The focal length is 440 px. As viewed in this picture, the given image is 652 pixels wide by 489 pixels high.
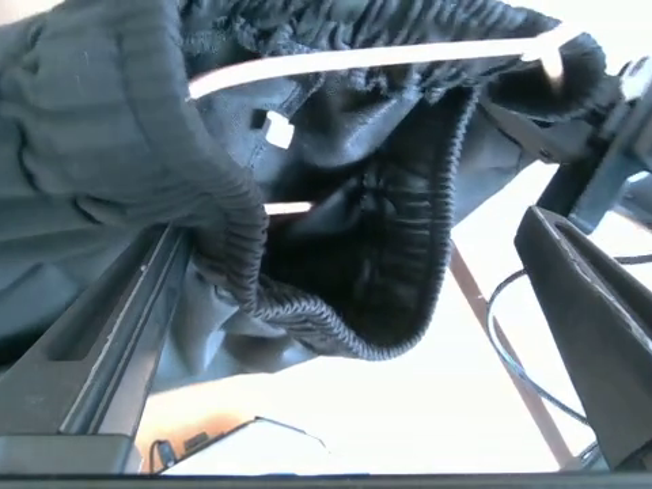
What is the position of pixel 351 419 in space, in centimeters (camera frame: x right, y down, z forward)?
(7.1, 49.4, 124.0)

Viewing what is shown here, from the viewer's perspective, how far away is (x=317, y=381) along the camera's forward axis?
49.14 inches

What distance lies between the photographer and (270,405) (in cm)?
116.3

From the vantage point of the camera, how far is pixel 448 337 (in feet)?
4.912

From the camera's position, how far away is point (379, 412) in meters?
1.282

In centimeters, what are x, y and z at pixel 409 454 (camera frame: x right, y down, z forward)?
(24.2, 60.6, 126.2)

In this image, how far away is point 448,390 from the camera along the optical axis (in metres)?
1.409

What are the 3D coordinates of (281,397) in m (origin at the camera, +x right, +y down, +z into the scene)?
(-0.120, 0.414, 1.186)

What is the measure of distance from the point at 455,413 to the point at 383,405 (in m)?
0.260

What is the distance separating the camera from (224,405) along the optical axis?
1115mm

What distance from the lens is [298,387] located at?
3.995 ft

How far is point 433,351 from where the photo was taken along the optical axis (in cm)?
144.5

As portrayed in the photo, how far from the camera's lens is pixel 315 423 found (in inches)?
46.96
